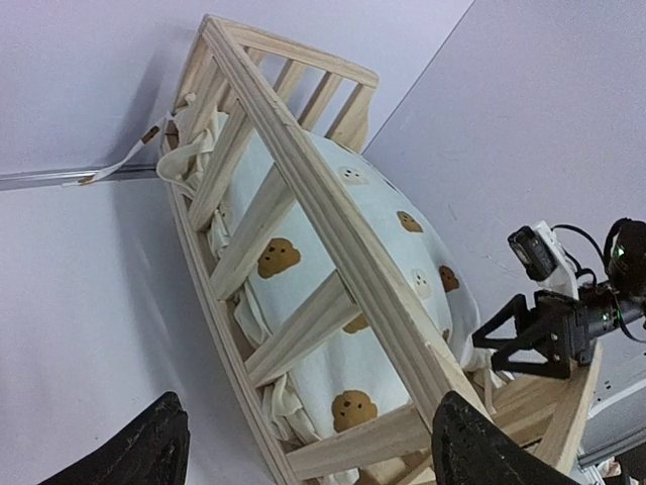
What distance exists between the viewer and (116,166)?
0.47 meters

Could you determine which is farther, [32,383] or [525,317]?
[525,317]

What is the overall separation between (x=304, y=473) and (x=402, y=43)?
78.8 centimetres

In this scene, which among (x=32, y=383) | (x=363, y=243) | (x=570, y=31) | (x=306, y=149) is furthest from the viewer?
(x=570, y=31)

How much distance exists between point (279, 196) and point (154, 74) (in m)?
0.36

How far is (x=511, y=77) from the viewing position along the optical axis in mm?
641

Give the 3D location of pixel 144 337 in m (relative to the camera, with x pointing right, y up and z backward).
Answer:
(-0.201, -0.119, -0.364)

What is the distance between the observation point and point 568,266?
281 mm

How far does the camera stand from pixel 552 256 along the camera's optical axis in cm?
28.6

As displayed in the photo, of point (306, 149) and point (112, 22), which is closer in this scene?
point (306, 149)

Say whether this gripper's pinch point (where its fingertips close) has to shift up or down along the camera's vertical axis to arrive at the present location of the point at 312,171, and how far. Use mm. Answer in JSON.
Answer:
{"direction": "up", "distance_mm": 93}

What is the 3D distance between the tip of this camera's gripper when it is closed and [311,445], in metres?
0.16

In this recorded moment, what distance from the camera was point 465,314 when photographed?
1.225 feet

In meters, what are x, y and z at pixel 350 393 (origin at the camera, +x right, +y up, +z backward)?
(0.028, -0.121, -0.249)

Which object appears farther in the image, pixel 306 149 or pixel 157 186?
pixel 157 186

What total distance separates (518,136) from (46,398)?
92.6 centimetres

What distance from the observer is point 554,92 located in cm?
57.7

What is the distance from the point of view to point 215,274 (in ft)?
0.97

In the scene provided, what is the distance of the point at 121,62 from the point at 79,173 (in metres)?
0.19

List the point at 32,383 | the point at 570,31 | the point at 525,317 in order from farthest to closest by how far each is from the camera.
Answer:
the point at 570,31, the point at 525,317, the point at 32,383

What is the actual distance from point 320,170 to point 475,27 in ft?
2.50

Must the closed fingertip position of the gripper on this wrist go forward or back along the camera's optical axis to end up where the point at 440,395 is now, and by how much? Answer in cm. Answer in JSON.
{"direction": "forward", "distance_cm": 4.9}

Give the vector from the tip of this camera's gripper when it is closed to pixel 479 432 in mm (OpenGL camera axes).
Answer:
(41, 6, 26)

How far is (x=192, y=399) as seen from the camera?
13.62 inches

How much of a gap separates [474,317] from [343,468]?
266 mm

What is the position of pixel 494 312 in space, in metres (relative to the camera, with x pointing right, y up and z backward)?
(0.439, -0.184, -0.753)

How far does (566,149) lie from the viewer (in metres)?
0.58
